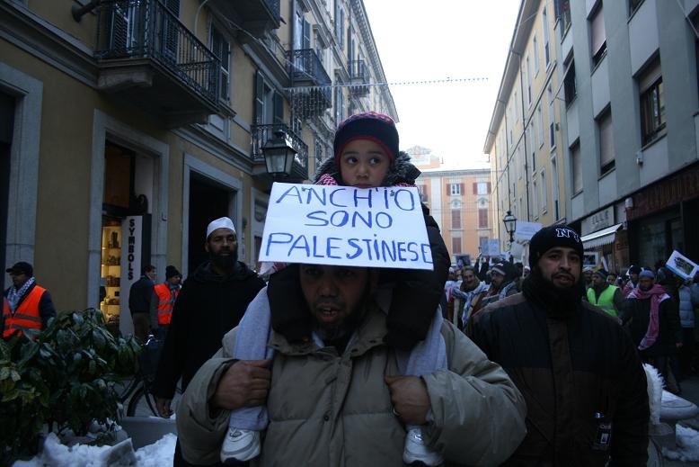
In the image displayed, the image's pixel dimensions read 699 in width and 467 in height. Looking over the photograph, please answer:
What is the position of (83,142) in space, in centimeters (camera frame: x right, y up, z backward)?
(-429, 146, -872)

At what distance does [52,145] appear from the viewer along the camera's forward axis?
808cm

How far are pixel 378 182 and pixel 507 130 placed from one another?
3897 cm

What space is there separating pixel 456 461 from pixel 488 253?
24609mm

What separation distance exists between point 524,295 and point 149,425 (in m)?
3.49

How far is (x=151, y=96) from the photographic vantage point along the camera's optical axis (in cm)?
998

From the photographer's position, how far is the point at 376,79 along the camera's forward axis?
4222 cm

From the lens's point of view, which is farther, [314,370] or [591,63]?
[591,63]

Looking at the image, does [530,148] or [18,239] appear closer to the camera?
[18,239]

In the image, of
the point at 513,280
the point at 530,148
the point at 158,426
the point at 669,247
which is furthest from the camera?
the point at 530,148

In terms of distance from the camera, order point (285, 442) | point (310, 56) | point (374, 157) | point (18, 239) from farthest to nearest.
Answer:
point (310, 56) > point (18, 239) > point (374, 157) > point (285, 442)

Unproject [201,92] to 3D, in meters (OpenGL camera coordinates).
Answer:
(-2.91, 2.78, -10.67)

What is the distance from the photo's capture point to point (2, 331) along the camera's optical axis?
243 inches

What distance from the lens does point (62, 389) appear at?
358cm

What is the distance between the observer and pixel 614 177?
1520 centimetres

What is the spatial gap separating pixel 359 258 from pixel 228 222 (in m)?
2.79

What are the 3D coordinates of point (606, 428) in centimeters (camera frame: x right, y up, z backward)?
(114, -86, -240)

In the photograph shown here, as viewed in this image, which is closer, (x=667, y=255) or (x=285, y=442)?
(x=285, y=442)

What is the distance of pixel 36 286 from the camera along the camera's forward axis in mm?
6305

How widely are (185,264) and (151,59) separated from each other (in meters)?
4.72

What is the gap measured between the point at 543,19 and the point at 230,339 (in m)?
26.6

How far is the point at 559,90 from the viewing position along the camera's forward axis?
21.3 m

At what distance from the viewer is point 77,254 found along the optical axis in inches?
337
